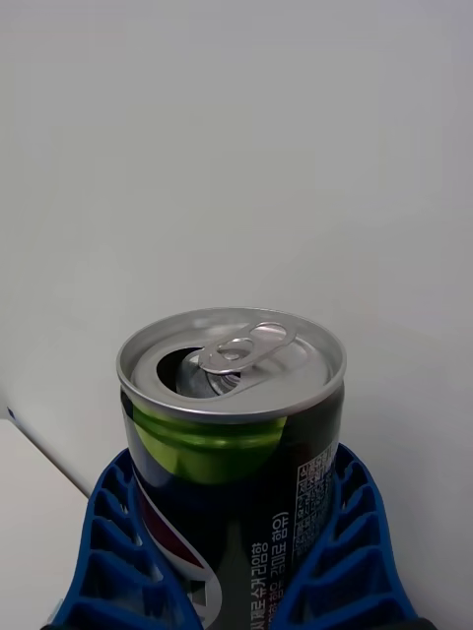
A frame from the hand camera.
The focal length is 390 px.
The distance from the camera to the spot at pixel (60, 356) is 42.9 centimetres.
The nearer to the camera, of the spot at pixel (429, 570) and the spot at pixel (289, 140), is the spot at pixel (289, 140).
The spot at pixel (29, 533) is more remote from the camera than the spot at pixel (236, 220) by 27.6 centimetres.
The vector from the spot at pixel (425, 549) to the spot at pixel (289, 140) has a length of 20.4 centimetres.
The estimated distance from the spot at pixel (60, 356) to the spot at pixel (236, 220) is 31.5 centimetres.
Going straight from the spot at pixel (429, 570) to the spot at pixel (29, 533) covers 47.1 centimetres.
